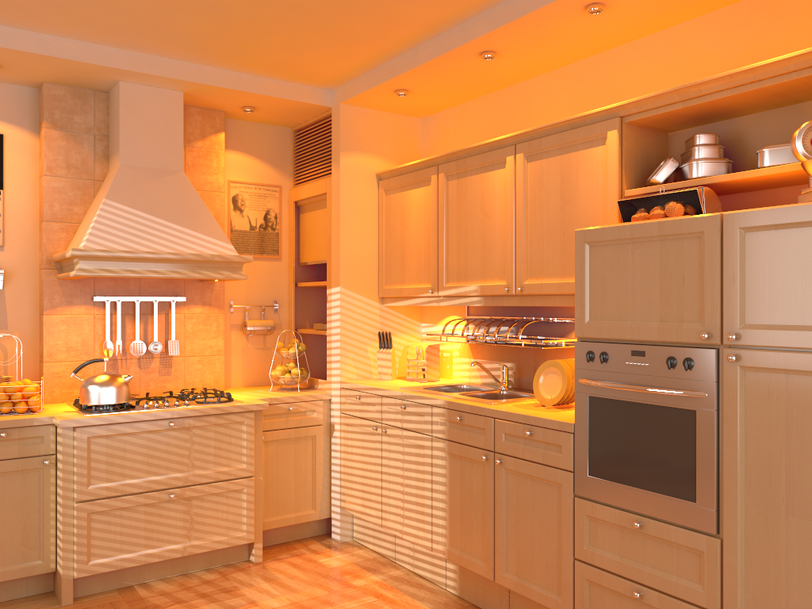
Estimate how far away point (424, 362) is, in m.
4.139
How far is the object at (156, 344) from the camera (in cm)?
405.5
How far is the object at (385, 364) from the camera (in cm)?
422.5
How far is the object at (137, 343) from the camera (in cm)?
398.6
